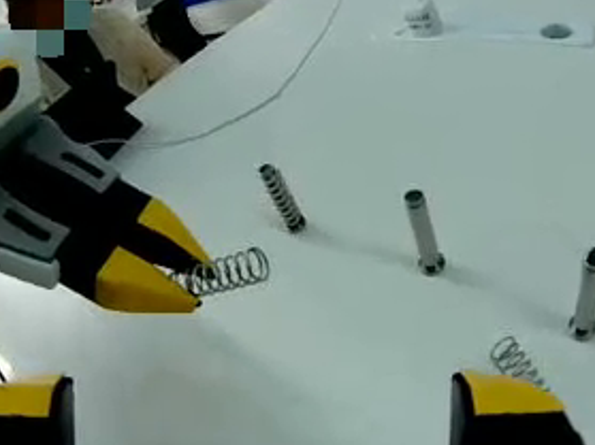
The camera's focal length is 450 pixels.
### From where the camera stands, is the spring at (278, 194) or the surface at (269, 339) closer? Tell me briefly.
It's the surface at (269, 339).

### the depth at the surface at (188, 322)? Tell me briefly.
Approximately 316 mm.

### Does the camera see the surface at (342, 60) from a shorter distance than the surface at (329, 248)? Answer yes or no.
No.

